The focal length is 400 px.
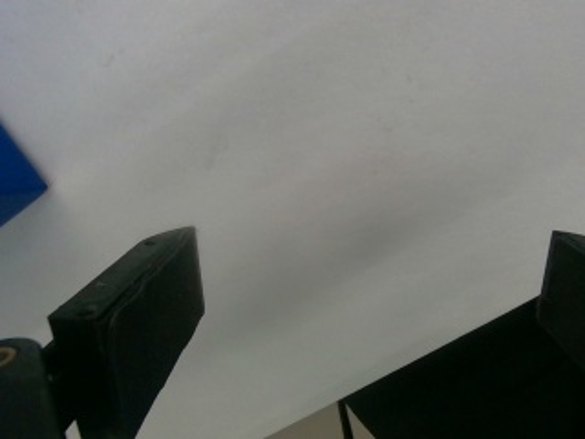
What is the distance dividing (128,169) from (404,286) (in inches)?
4.84

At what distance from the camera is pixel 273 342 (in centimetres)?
17.4

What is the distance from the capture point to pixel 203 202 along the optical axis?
0.166 metres

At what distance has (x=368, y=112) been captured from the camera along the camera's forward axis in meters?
0.152

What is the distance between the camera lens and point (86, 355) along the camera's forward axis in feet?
0.211

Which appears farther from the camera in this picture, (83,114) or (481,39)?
(83,114)

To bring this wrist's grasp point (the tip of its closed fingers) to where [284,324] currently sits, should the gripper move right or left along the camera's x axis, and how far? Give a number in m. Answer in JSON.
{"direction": "left", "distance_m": 0.023}

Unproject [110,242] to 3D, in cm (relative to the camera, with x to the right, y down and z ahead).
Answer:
(-7.6, 1.0, 17.4)

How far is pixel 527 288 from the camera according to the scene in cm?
15.6

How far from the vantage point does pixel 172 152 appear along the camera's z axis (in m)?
0.164

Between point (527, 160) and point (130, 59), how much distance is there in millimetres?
159

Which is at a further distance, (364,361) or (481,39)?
(364,361)

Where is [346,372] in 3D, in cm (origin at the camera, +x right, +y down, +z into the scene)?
(2.4, 6.7, 17.2)

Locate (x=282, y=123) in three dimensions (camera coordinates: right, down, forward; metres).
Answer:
(-0.004, -0.038, 0.156)

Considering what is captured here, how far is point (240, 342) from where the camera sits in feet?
0.577

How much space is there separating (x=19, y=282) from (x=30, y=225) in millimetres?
27

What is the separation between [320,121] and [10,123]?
0.410 ft

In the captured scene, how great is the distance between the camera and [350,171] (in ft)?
0.513

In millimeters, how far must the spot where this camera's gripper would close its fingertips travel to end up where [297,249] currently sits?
56

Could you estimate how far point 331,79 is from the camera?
0.151 metres

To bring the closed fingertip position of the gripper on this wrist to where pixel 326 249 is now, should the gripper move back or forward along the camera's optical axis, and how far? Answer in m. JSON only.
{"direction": "forward", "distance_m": 0.052}

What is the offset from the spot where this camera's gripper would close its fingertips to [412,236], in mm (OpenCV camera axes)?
(29, 0, 46)

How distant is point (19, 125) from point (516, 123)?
0.197m
